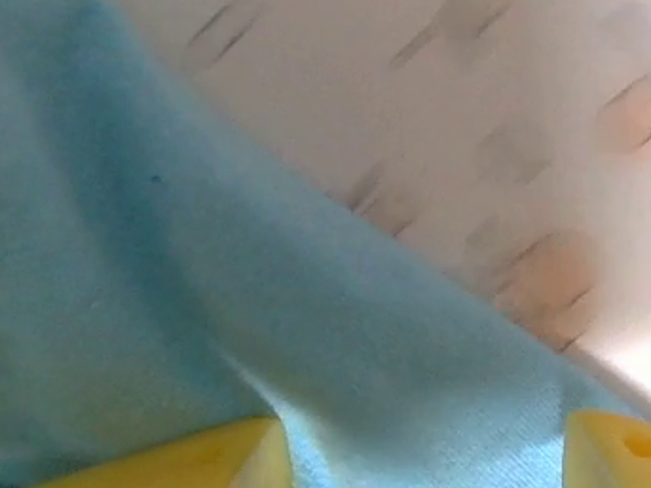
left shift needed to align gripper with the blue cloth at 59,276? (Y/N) Y
